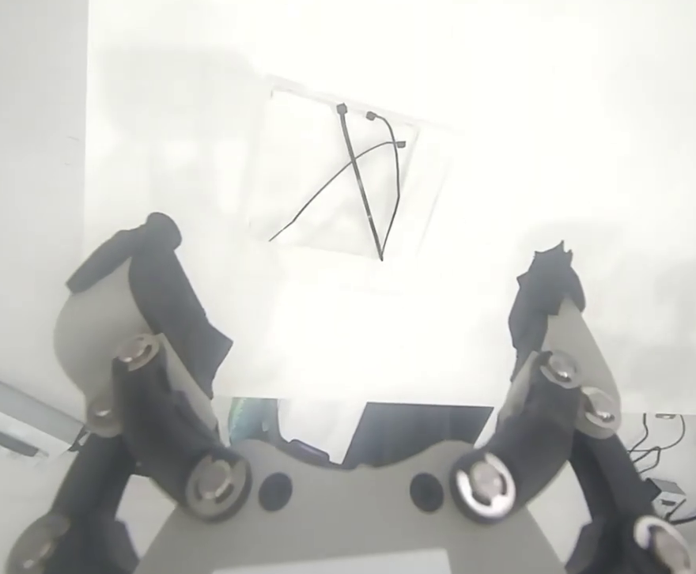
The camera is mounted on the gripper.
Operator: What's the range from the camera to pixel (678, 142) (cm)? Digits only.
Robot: 23.4
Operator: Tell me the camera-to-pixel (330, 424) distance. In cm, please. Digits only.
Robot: 78.1
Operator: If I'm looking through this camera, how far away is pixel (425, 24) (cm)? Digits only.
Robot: 17.1
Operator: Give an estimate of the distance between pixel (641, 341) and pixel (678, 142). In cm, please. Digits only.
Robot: 18.4
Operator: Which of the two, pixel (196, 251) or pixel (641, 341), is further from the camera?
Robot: pixel (641, 341)
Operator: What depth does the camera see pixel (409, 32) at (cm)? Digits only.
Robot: 17.1
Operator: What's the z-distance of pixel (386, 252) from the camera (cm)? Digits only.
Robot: 23.6
